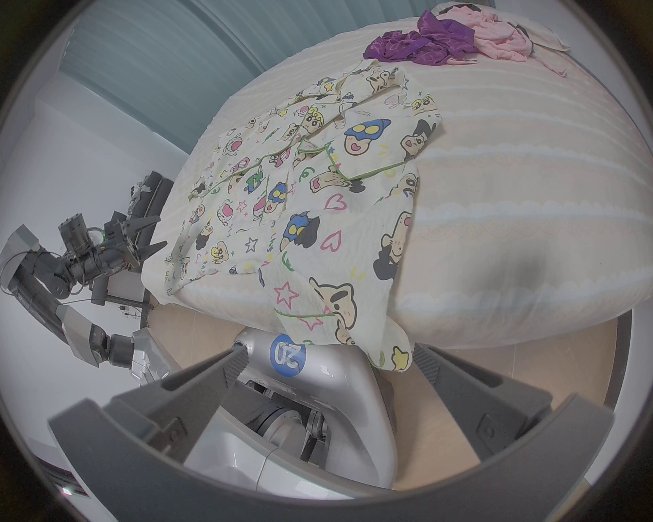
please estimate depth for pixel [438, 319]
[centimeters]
12.0

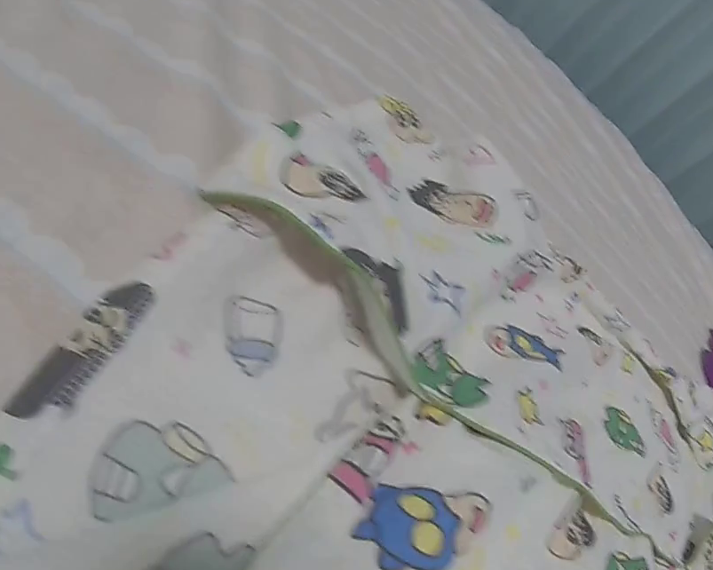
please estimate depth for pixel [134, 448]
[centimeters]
13.1

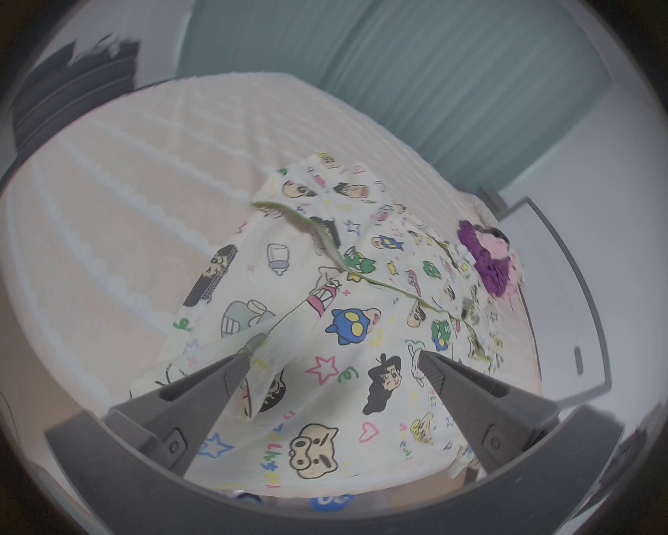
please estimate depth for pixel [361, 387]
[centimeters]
14.8

